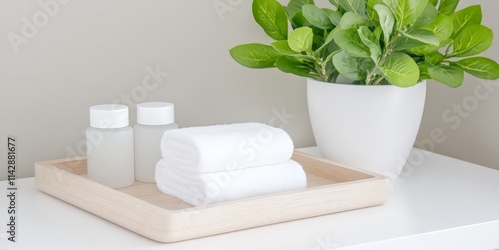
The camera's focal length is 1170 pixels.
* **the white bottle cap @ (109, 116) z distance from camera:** 143cm
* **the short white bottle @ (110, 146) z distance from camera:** 145cm
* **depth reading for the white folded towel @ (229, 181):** 135cm
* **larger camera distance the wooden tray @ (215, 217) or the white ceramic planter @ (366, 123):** the white ceramic planter
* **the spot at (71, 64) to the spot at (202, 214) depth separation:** 29cm
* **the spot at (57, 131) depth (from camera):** 159cm
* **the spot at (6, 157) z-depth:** 156cm
